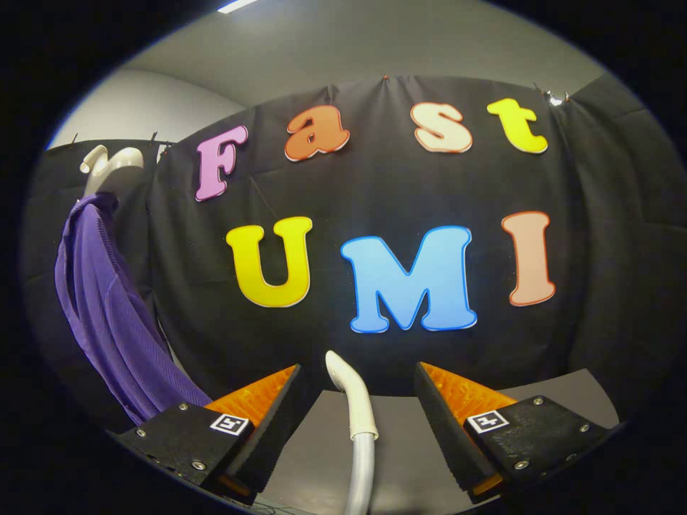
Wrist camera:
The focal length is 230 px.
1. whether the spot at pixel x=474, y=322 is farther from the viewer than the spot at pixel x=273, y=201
No.
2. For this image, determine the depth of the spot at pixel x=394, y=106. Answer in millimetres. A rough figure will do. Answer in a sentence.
The depth of the spot at pixel x=394, y=106 is 592 millimetres.
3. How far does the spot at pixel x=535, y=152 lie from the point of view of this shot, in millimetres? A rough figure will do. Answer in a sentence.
Seen from the camera, the spot at pixel x=535, y=152 lies at a depth of 455 millimetres.
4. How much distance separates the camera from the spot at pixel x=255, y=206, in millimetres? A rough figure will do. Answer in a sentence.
In this image, the depth of the spot at pixel x=255, y=206 is roughly 727 millimetres.
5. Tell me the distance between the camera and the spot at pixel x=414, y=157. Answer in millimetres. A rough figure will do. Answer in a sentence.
From the viewpoint of this photo, the spot at pixel x=414, y=157 is 584 millimetres away.
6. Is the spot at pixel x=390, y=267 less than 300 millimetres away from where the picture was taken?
No.
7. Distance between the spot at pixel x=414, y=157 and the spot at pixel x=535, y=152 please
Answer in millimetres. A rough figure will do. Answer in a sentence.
The estimated distance from the spot at pixel x=535, y=152 to the spot at pixel x=414, y=157 is 397 millimetres.
